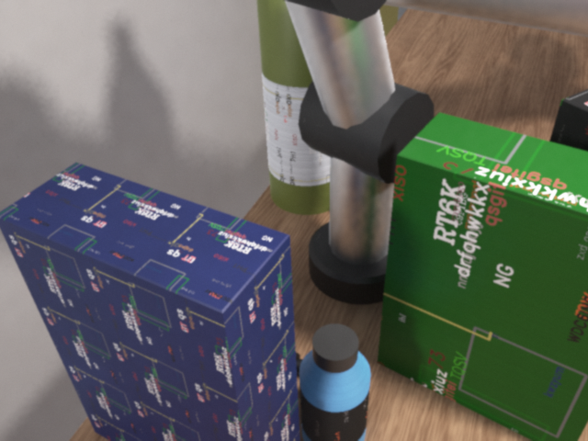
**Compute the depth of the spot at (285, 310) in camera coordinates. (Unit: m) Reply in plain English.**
The spot at (285, 310) appears at a camera distance of 0.31 meters.

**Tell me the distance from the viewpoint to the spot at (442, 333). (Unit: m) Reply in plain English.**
The spot at (442, 333) appears at a camera distance of 0.41 meters.

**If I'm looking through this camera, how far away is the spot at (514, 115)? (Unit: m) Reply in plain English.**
The spot at (514, 115) is at a depth of 0.80 meters.

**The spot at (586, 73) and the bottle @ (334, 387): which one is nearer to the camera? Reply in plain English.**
For the spot at (586, 73) versus the bottle @ (334, 387), closer to the camera is the bottle @ (334, 387).

